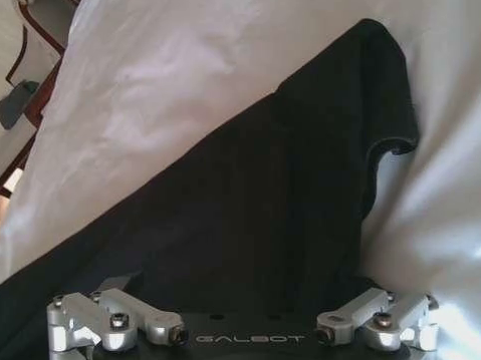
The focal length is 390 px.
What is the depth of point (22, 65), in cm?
341.2
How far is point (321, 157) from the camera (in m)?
0.207
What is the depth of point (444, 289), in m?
0.141
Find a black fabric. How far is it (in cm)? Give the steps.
Position in the image: (11, 106)
Endpoints: (0, 121), (27, 81)
Span in pixels = sqrt((27 - 0)**2 + (121 - 81)**2) = 48 px
Actual span ~ 43.9 cm
Distance from the camera = focal length * actual span / span in pixels = 390 * 43.9 / 48 = 356.7 cm
